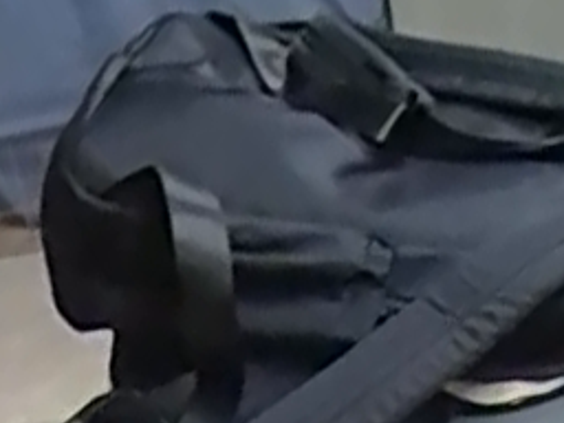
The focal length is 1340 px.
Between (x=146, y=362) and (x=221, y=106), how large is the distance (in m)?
0.224

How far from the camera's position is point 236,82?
96.1 centimetres

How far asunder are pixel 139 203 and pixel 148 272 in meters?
0.037

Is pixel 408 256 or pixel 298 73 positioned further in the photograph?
pixel 298 73

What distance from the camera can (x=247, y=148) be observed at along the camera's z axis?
2.780 ft

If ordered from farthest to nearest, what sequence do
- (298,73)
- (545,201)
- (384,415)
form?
(298,73) > (545,201) > (384,415)

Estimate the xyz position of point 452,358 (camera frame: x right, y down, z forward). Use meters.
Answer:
(0.088, 0.076, 0.694)

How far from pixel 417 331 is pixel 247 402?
106mm

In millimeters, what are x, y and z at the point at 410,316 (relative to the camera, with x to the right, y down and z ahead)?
(68, 56, 710)

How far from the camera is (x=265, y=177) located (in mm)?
803

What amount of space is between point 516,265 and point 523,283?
15 millimetres

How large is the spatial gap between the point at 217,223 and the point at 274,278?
49mm

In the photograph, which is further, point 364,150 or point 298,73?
point 298,73

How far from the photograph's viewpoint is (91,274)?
0.790 m

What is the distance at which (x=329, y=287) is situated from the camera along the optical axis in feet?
2.364

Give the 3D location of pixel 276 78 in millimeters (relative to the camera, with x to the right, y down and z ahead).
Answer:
(-4, -98, 998)

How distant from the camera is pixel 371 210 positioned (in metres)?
0.752

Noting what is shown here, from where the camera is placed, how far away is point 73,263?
31.82 inches

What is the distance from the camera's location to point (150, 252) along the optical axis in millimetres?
729

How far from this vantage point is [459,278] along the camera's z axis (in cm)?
71.4

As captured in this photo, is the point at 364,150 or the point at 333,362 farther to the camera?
the point at 364,150

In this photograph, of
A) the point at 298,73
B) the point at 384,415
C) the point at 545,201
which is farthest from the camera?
the point at 298,73

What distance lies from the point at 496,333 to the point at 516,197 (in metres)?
0.126
